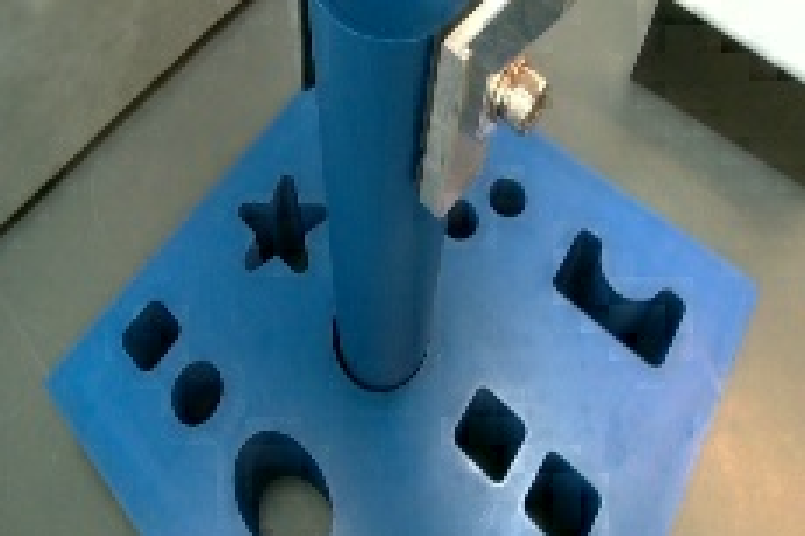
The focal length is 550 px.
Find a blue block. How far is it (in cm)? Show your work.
Pixel: (523, 488)
Edges: (121, 302), (674, 512)
Span in the image = √((674 - 121)² + (512 - 302)²) = 592 px
Actual span ≈ 24.2 cm
Depth = focal length · actual span / span in the image = 550 · 24.2 / 592 = 22.5 cm
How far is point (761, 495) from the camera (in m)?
0.25
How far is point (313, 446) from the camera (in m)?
0.22
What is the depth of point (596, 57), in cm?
37.5
